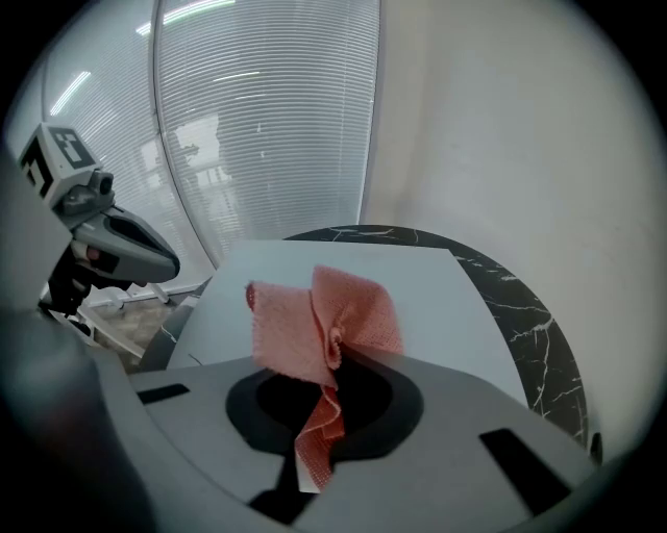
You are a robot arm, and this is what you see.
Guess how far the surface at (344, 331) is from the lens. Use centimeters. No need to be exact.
11 centimeters

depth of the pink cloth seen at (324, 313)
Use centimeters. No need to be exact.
11 centimeters

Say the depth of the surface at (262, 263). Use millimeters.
179 millimeters

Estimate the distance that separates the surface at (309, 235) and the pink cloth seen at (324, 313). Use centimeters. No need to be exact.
25 centimeters

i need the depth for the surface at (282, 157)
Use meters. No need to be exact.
0.70 meters

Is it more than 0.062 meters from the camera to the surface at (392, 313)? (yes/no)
Yes

